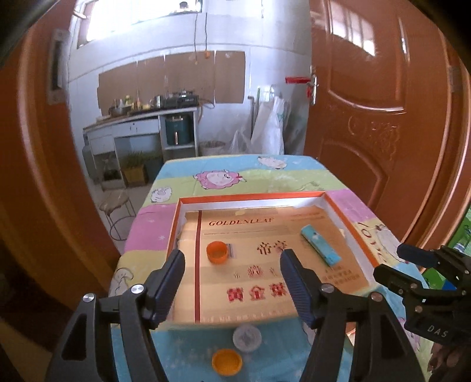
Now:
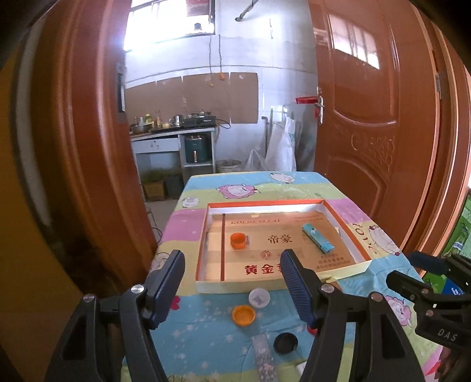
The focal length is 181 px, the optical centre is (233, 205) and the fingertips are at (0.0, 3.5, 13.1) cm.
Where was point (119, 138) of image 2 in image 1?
[51, 121]
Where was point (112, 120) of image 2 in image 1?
[36, 98]
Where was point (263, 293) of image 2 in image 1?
[252, 330]
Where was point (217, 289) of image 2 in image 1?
[191, 324]
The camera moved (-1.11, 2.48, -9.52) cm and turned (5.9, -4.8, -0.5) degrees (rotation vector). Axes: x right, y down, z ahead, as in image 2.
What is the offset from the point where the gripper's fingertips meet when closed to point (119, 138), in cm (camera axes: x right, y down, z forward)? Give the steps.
Same point in image 1: (51, 121)
Lens distortion: too large to triangulate
Depth by eye: about 21.4 cm
Right of the camera: about -16.7 cm
Down from the camera: about -9.9 cm
Offset = (right, down, depth) - fingertips = (-16.7, -9.9, 21.4) - (0.0, 3.5, 13.1) = (-16.7, -13.4, 8.3) cm
Between the fingers? no
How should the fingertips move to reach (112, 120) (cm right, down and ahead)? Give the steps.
Same point in image 1: (36, 98)
Lens distortion: too large to triangulate
Depth by eye: about 18.8 cm
Right of the camera: about -16.8 cm
Down from the camera: about -11.7 cm
Offset = (right, down, depth) - fingertips = (-16.8, -11.7, 18.8) - (0.0, 3.5, 13.1) = (-16.8, -15.2, 5.7) cm
Between the fingers? no
